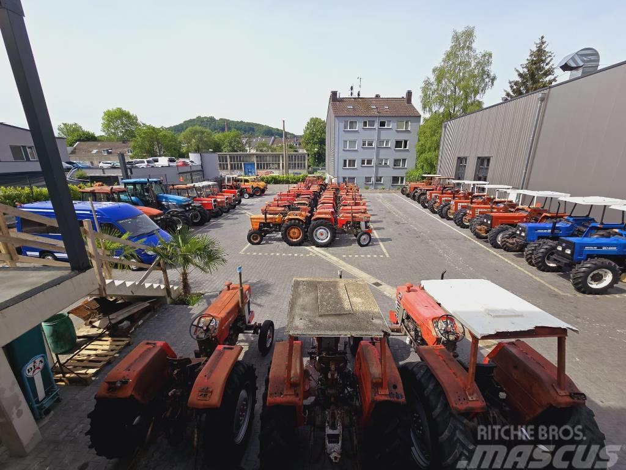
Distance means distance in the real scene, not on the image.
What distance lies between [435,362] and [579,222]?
1007cm

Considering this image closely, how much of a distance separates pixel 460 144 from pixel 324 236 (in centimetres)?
1767

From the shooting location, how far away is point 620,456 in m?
3.45

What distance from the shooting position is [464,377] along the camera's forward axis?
3135 millimetres

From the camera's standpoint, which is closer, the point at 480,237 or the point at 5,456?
the point at 5,456

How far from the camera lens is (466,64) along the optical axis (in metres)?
26.5

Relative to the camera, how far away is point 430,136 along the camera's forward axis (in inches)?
1108

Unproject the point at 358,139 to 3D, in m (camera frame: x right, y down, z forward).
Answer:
(5.12, -10.68, 30.89)

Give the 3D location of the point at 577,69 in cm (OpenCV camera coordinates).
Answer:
(1315, -823, 1368)

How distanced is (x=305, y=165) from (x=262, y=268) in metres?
57.2

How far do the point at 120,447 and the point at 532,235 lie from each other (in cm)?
1210

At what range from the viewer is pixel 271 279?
8398 millimetres

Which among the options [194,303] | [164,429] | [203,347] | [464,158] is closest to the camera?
[164,429]

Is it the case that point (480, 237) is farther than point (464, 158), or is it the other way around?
point (464, 158)

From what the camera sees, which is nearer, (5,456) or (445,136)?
(5,456)

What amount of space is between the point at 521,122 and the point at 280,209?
48.1 ft

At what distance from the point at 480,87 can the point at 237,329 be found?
32007 millimetres

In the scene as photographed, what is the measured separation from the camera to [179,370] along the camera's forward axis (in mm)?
3748

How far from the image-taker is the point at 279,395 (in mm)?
3080

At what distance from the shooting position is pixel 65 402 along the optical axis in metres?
4.19

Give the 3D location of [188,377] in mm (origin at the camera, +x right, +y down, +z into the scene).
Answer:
(-1693, 1942, 3742)

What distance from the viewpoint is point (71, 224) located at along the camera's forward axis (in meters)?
3.49

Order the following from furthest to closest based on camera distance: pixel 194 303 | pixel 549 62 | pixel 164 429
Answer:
pixel 549 62
pixel 194 303
pixel 164 429
